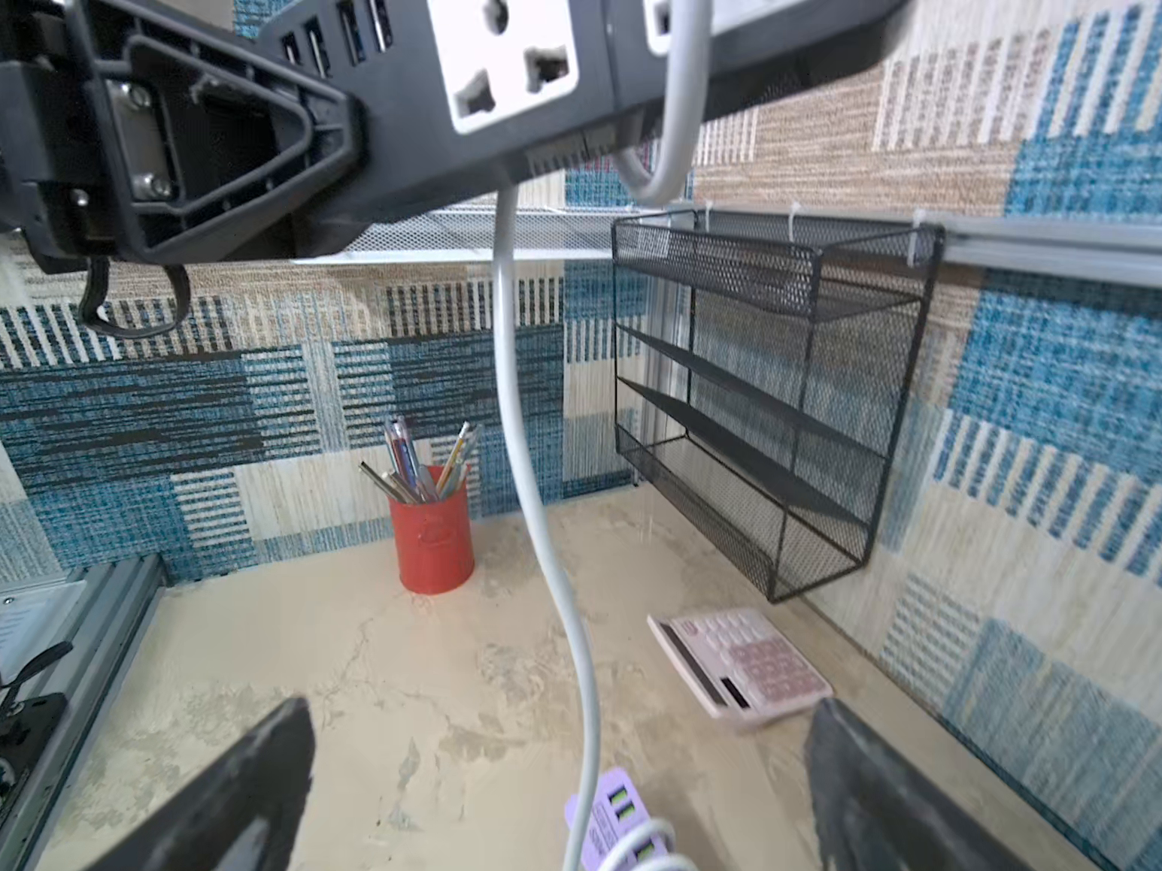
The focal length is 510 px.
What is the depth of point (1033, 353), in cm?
37.6
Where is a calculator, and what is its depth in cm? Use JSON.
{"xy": [748, 674], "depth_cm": 47.5}
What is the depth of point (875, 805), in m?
0.078
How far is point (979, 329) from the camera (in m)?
0.406
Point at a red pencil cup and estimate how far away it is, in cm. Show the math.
Position in the image: (432, 527)
Opposite edges: (396, 545), (469, 534)
Size in pixels = √((469 - 396)² + (545 - 534)²) = 74 px
Physical size ≈ 8.4 cm
Depth = focal length × physical size / size in pixels = 510 × 8.4 / 74 = 57.9 cm
